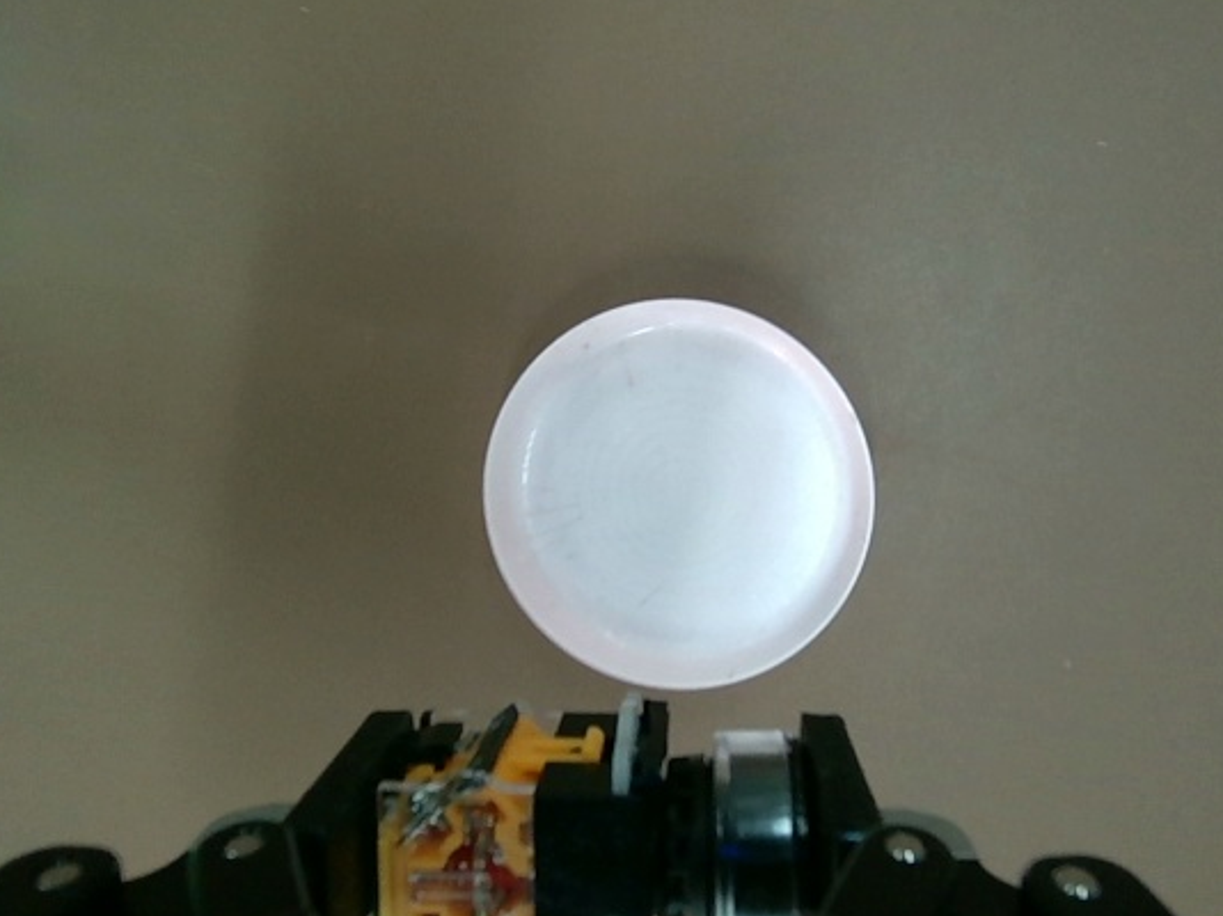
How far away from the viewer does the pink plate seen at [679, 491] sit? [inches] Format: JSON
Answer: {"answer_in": 17.0}
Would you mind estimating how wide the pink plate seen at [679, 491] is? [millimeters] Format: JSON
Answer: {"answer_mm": 186}
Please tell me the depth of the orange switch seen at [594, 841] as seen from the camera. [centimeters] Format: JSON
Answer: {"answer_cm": 13.1}
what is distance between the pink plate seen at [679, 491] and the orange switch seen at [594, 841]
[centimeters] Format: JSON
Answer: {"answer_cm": 30.3}
